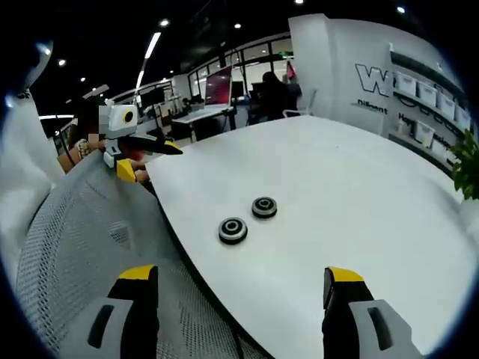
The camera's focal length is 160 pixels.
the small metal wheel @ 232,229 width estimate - 4 cm
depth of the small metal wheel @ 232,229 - 22 cm
